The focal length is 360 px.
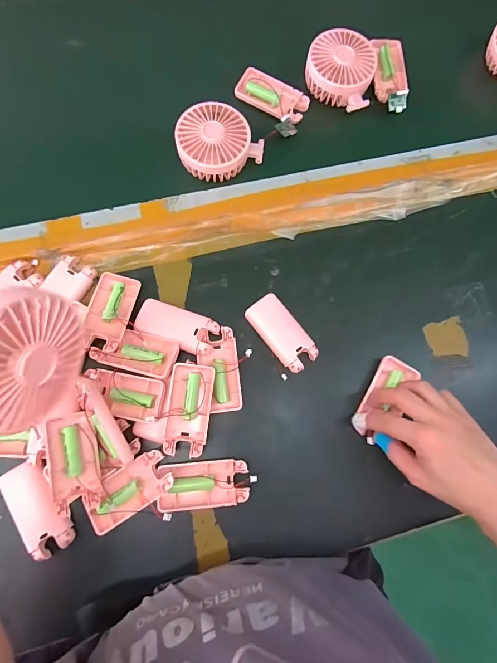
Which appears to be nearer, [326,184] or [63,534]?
[63,534]

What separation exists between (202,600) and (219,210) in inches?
15.34

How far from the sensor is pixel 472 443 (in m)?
0.320

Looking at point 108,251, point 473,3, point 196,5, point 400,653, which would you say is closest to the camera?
point 400,653

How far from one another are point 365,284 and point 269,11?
1.524 feet

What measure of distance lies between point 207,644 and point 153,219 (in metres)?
0.406

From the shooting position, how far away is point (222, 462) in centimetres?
38.4

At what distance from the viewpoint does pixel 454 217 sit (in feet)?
1.551

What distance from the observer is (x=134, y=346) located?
39.9cm

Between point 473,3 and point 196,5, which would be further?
point 196,5

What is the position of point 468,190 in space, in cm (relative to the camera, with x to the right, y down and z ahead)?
(29.9, -19.1, 48.4)

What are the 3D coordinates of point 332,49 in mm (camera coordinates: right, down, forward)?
(106, -354, 446)

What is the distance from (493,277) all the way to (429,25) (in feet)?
1.260

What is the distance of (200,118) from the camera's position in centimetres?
42.3

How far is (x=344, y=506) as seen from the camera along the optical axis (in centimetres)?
39.0

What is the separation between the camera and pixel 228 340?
41.6 cm

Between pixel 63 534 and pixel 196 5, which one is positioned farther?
pixel 196 5

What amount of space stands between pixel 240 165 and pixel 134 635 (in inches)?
18.67

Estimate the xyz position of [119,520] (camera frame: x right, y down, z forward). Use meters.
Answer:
(-0.131, 0.192, 0.361)

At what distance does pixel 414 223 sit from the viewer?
473mm

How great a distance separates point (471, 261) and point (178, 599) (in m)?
0.493

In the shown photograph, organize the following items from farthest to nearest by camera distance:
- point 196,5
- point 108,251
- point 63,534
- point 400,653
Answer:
point 196,5 → point 108,251 → point 63,534 → point 400,653

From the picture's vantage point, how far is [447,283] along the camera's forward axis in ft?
1.486
